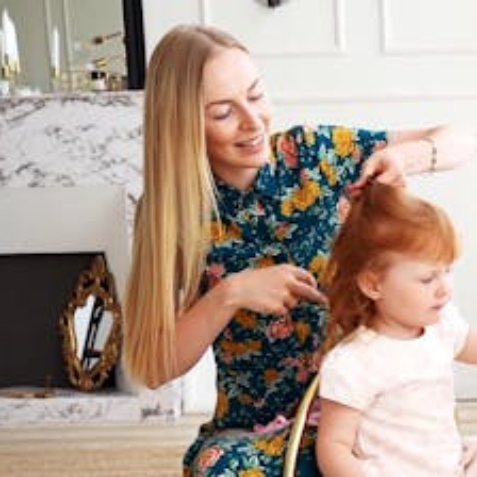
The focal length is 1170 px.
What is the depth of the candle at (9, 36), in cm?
471.9
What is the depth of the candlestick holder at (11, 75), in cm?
472.3
